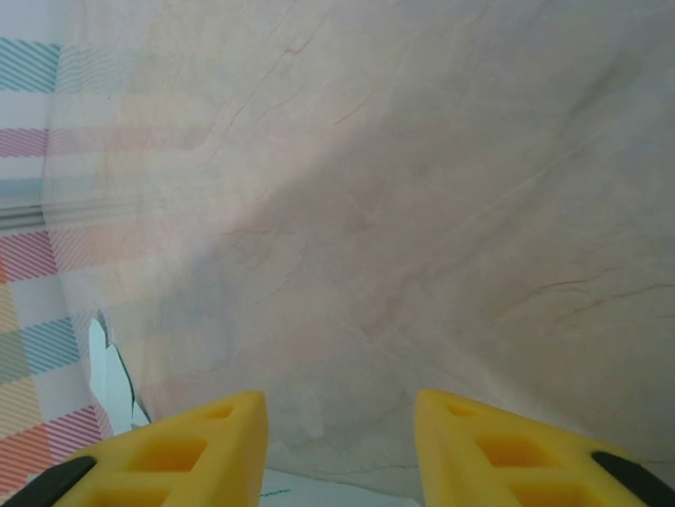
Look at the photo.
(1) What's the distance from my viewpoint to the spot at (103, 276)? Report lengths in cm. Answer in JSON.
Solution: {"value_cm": 43.4}
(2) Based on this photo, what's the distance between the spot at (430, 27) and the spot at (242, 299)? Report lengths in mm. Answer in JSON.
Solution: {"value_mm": 141}
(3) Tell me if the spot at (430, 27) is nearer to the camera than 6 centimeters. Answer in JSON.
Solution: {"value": false}
